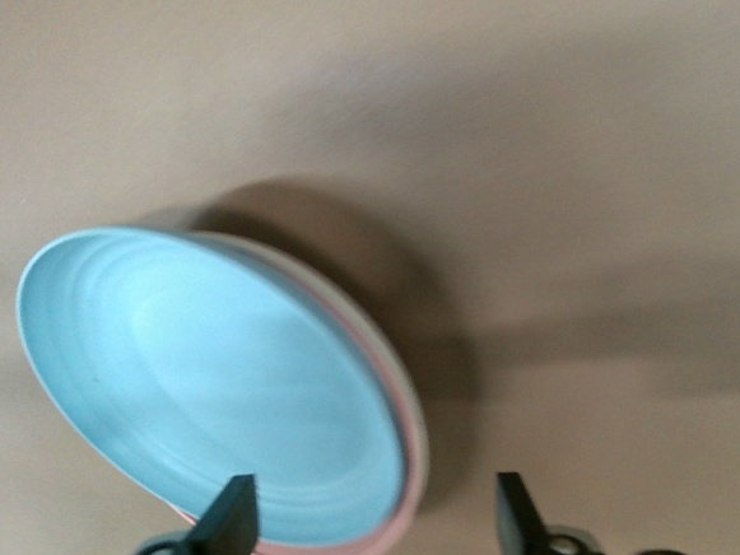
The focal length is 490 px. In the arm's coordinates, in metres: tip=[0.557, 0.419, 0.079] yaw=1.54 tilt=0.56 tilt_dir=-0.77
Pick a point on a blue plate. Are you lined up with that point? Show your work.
Blue plate: at (199, 368)
Going straight down, the gripper lands at: (451, 359)
Offset right in the picture ≈ -0.130 m
Offset up in the picture ≈ -0.022 m
Picture right, in the arm's axes = (cos(yaw), sin(yaw)) = (cos(1.54), sin(1.54)) = (0.031, 1.000)
Picture up, in the arm's axes = (-sin(yaw), cos(yaw)) = (-1.000, 0.031)
Move = offset right · picture right + offset up · picture up = -0.130 · (0.031, 1.000) + (-0.022) · (-1.000, 0.031) = (0.018, -0.131) m
New position = tip + move = (0.557, 0.419) + (0.018, -0.131) = (0.575, 0.288) m
Distance to move = √(0.018² + (-0.131)²) = 0.132 m
Lined up (within 0.02 m)? 0.132 ≥ 0.02, so no
